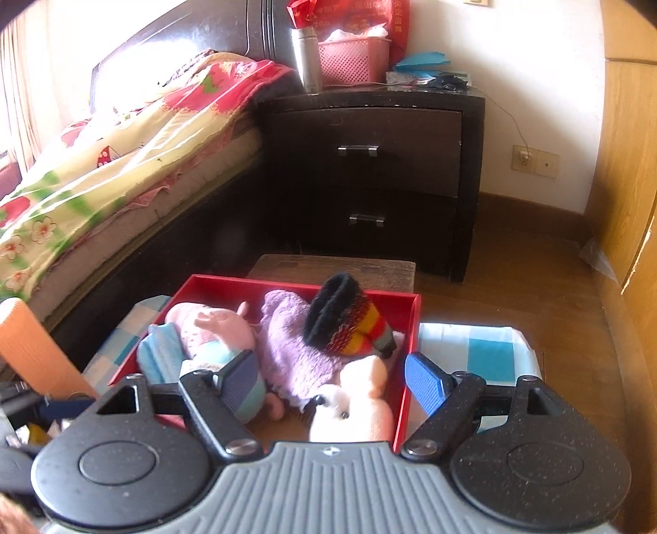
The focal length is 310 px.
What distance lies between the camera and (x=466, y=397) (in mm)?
77

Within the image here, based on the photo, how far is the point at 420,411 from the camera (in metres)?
0.267

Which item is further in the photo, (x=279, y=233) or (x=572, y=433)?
(x=279, y=233)

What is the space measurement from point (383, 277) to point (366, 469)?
1.351 ft

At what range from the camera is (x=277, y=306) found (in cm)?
32.5

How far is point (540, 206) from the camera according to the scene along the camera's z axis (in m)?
0.853

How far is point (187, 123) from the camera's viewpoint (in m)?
0.548

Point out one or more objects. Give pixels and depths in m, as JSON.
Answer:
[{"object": "white-and-peach plush", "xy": [353, 407], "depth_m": 0.215}, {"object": "striped knit hat", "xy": [349, 325], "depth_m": 0.260}, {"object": "pink pig plush", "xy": [214, 329], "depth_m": 0.267}, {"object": "red box", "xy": [412, 328], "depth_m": 0.265}, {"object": "folded blue cloth", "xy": [158, 355], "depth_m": 0.277}]

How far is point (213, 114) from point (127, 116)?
0.544 meters

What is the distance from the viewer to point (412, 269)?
1.505 ft

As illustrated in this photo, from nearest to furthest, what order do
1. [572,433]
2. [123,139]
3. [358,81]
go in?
[572,433], [123,139], [358,81]

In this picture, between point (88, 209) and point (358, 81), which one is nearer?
point (88, 209)

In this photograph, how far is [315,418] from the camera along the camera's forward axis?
0.756 ft

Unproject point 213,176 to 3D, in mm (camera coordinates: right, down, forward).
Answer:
(-263, -245, 617)

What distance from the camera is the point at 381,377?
223 mm

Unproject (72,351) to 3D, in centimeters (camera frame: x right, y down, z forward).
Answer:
(-42.2, 10.6, 35.8)

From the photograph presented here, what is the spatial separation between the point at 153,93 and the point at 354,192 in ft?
2.633

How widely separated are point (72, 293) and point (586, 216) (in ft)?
4.552
